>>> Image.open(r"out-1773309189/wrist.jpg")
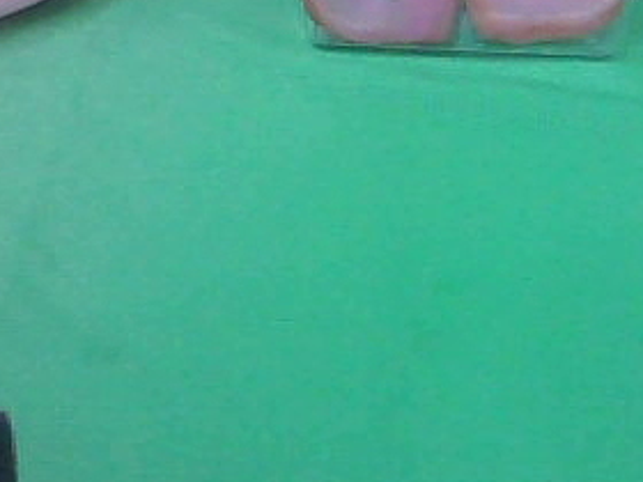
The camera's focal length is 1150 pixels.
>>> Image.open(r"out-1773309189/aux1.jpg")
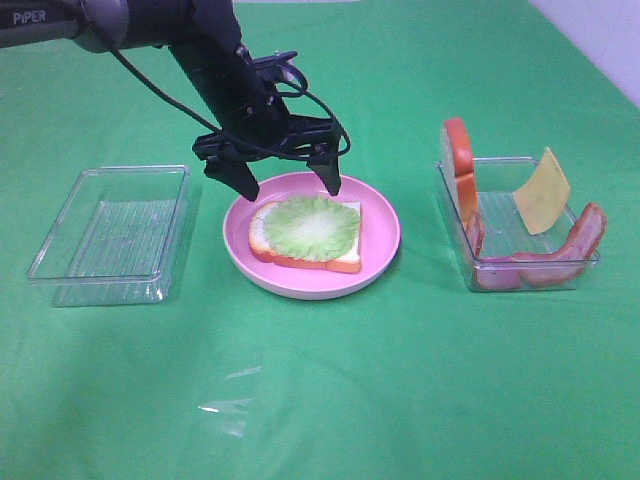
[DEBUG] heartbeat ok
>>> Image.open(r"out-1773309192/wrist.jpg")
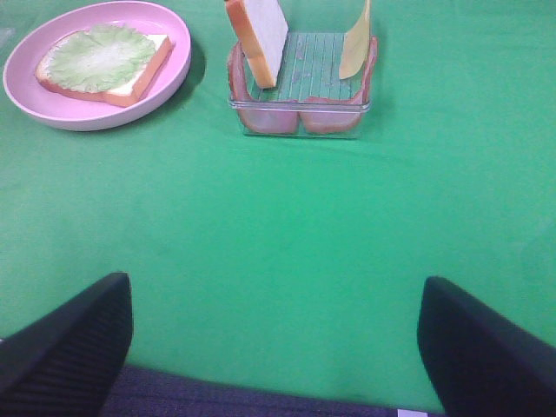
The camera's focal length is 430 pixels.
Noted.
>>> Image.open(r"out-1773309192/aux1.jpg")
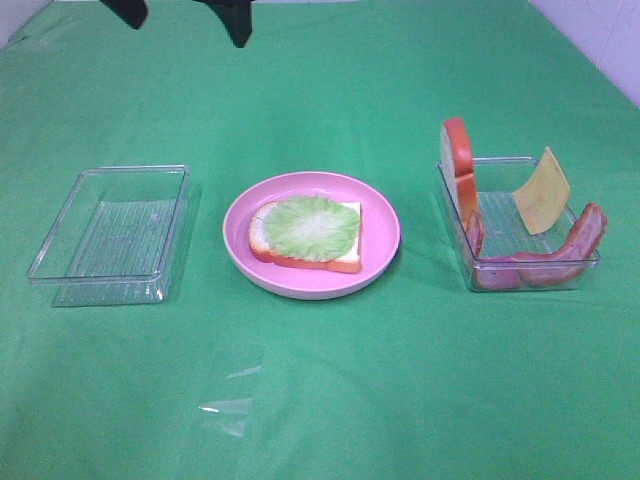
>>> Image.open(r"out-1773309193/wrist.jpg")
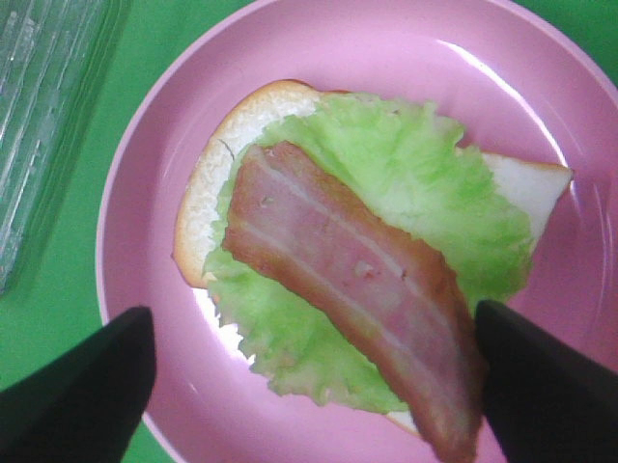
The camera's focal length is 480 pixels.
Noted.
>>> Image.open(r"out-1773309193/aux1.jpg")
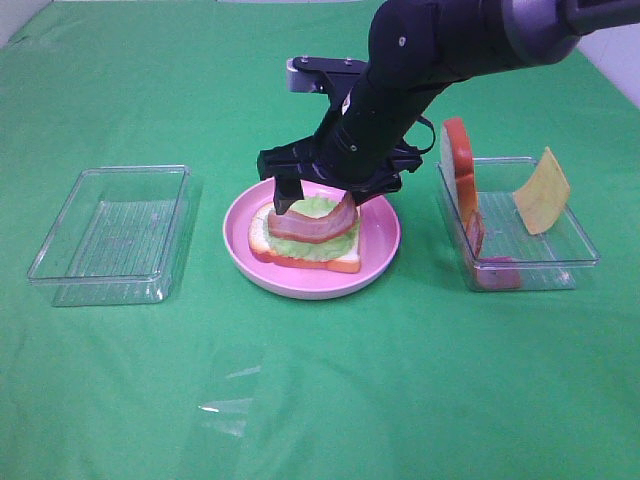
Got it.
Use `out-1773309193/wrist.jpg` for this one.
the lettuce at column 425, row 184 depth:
180 millimeters
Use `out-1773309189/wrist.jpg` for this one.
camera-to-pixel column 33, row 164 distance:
428 millimeters
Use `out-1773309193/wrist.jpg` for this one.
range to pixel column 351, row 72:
207 millimeters
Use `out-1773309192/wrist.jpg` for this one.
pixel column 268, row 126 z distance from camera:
424 millimeters
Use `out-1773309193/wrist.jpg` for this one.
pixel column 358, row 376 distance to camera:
178 millimeters
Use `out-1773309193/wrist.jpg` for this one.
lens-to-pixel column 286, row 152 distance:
173 millimeters
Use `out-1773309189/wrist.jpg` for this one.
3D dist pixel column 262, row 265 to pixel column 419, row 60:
103 millimeters
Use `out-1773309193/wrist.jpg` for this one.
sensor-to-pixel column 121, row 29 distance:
238 millimeters
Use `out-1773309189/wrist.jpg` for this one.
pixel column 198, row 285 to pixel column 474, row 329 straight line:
94 millimeters
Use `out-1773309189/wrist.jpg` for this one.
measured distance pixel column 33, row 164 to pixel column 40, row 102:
29 millimeters
